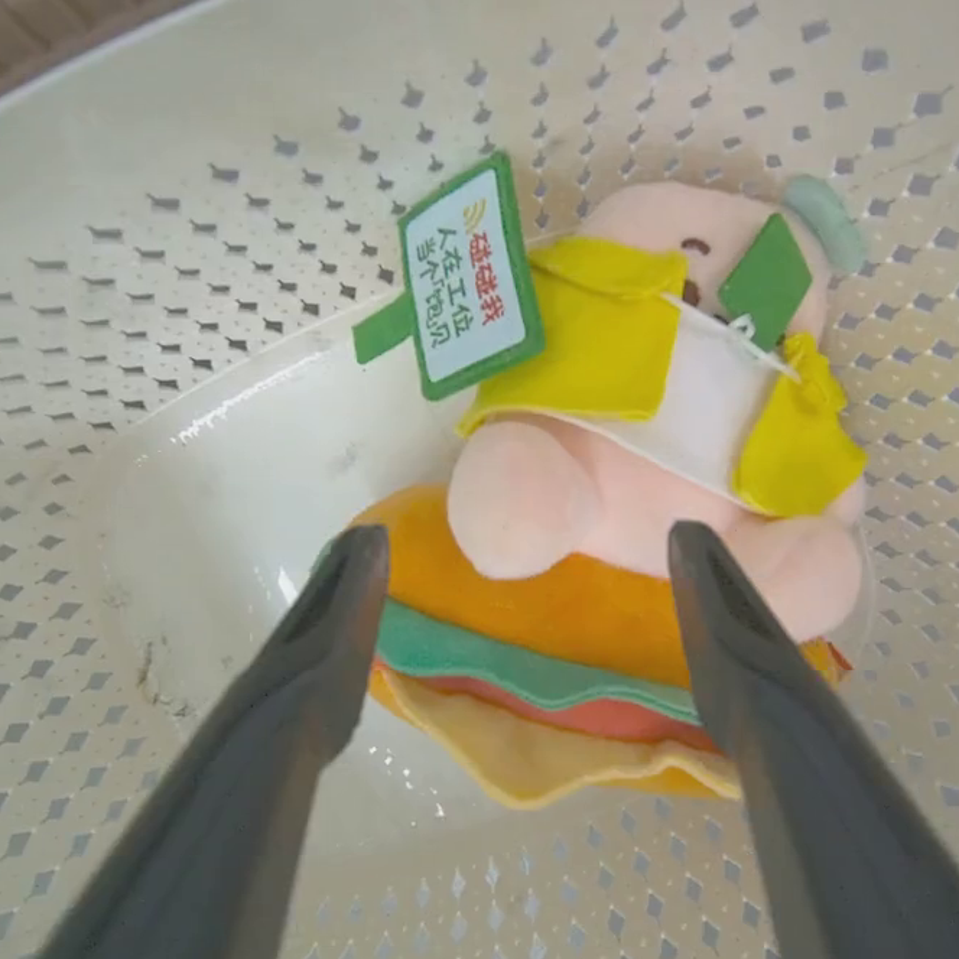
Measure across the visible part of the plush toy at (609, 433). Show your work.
True size ≈ 14.7 cm
Opposite edges: (607, 199), (614, 783)
Size in pixels = √((614 − 607)² + (783 − 199)²) = 584 px
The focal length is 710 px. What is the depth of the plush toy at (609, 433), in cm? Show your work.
Distance = focal length × true size / size in pixels = 710 × 14.7 / 584 = 17.9 cm
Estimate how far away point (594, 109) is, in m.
0.151
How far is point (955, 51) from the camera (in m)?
0.117
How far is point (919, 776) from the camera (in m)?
0.202
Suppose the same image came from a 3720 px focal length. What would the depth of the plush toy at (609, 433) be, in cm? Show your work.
Distance = focal length × true size / size in pixels = 3720 × 14.7 / 584 = 93.6 cm
